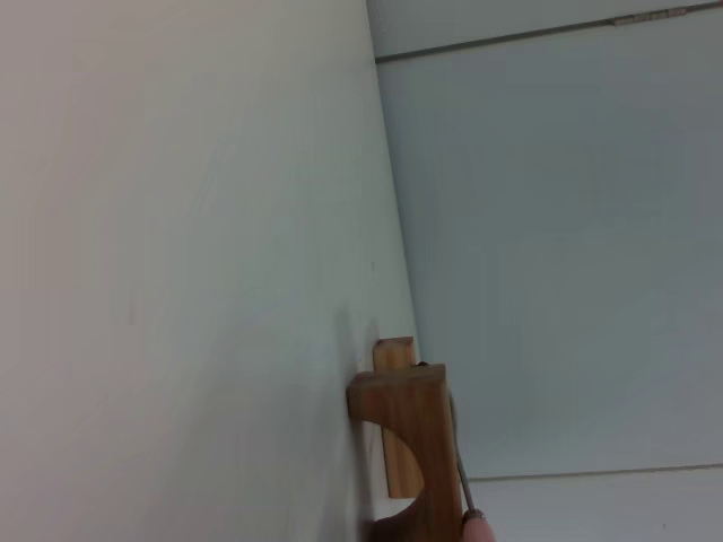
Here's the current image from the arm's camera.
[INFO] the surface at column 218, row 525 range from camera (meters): 0.094
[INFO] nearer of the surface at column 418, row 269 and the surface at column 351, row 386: surface at column 351, row 386
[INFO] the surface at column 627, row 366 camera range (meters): 0.559
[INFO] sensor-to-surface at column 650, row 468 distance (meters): 0.604
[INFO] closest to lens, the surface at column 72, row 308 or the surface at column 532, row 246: surface at column 72, row 308
